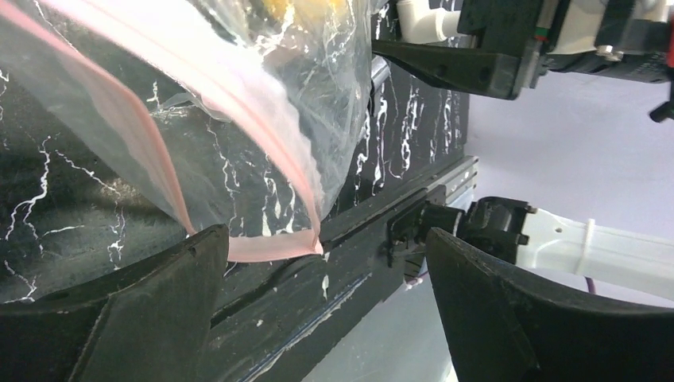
- Camera distance of the point at (457, 73)?
- around 0.199 m
- depth of the point at (566, 65)
- around 0.206 m
- Looking at this photo, what's the depth of the point at (538, 197)?
- around 0.690 m
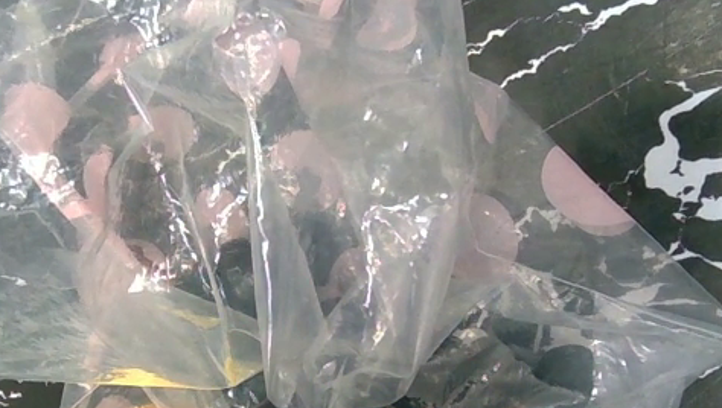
- Camera distance of the point at (588, 227)?
- around 0.174 m
- depth of the point at (596, 194)
- around 0.175 m
- Looking at this photo, what's the depth of the point at (543, 210)?
- around 0.176 m
